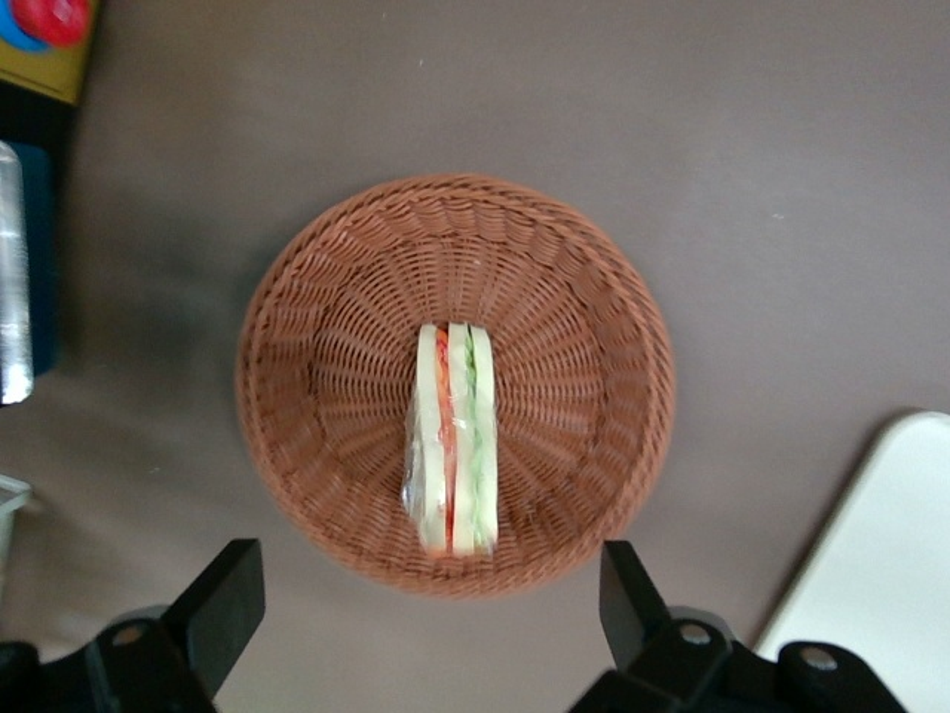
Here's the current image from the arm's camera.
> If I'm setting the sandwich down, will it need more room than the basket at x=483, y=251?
no
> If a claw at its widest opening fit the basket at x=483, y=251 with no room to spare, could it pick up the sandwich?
yes
